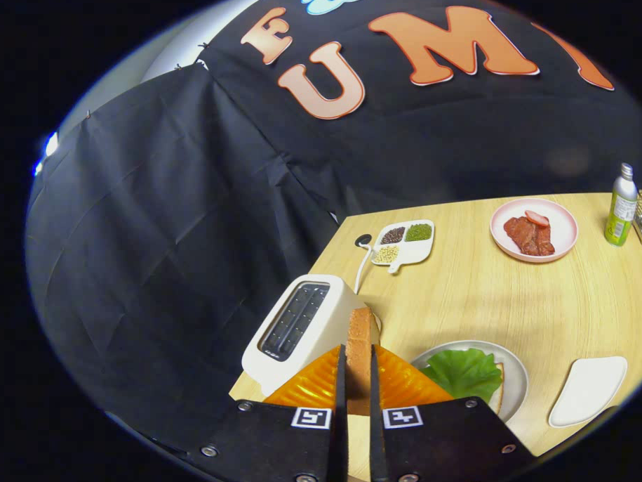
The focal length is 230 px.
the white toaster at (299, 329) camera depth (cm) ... 29.7
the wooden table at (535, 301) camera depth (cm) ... 24.2
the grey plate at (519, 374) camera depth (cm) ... 16.0
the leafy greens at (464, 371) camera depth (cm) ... 22.2
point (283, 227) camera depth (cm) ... 109.4
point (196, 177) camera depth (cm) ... 83.4
